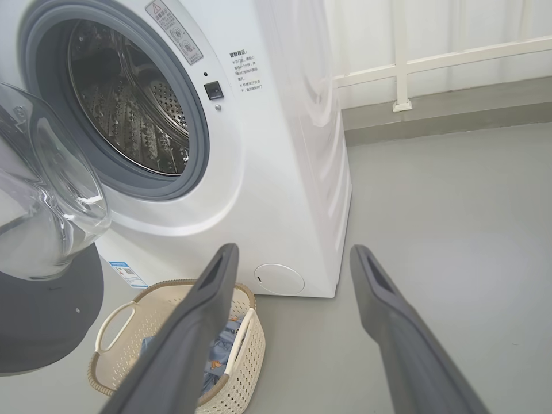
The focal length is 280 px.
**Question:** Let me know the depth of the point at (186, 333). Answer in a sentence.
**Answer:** In this image, the depth of the point at (186, 333) is roughly 70mm.

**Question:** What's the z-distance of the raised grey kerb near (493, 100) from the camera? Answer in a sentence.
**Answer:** The range from the camera to the raised grey kerb near (493, 100) is 1016mm.

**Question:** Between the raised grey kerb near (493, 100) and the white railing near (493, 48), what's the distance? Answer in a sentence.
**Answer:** distance from the raised grey kerb near (493, 100) to the white railing near (493, 48) is roughly 173mm

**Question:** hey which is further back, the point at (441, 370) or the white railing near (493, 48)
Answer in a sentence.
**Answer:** Of the point at (441, 370) and the white railing near (493, 48), the more remote from the camera is the white railing near (493, 48).

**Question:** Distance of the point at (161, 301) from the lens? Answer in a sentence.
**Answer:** The distance from the camera to the point at (161, 301) is 618mm.

